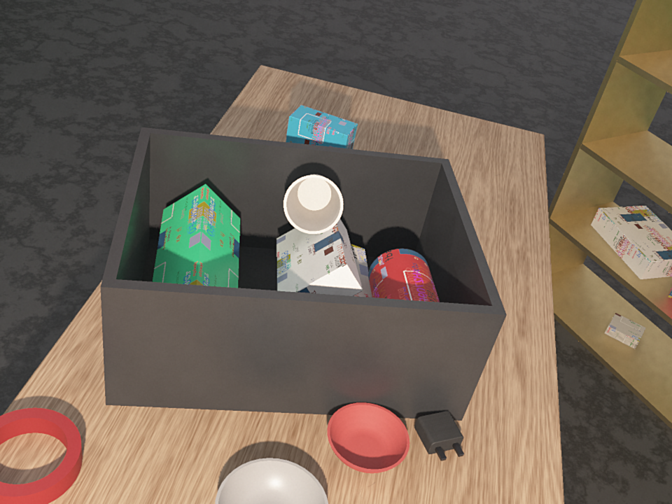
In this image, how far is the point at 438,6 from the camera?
3.976 m

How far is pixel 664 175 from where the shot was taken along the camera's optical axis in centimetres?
179.8

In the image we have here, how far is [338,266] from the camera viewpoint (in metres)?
0.761

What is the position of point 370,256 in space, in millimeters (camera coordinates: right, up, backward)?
(50, -7, -1060)

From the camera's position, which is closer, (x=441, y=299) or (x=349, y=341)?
(x=349, y=341)

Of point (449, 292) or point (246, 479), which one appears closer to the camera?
point (246, 479)

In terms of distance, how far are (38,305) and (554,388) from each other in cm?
132.1

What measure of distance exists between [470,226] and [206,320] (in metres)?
0.334

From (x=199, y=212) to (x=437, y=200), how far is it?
1.034 ft

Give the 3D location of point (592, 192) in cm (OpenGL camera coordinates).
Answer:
(71.3, 16.4, -204.0)

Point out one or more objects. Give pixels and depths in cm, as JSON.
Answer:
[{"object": "cup", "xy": [313, 204], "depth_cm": 93.9}, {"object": "box", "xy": [317, 262], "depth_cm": 79.8}]

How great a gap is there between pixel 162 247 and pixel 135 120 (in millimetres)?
1797

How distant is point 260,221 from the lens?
1006mm

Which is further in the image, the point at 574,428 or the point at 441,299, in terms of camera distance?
the point at 574,428

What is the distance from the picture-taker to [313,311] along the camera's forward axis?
724 mm

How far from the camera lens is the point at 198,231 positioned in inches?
33.11

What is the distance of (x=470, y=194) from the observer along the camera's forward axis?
1.245 meters

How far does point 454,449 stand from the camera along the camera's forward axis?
805 millimetres
